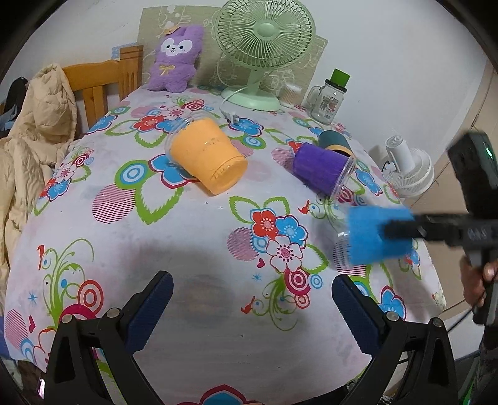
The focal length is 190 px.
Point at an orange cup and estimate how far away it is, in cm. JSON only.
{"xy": [206, 154], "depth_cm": 18.5}
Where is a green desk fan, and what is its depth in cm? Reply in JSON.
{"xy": [265, 52], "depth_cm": 29.6}
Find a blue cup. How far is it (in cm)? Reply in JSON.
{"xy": [378, 232], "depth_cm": 15.0}
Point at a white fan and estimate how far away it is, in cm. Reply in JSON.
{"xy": [408, 164], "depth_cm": 59.3}
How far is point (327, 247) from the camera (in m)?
0.216
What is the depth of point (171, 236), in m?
0.175
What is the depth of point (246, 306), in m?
0.152
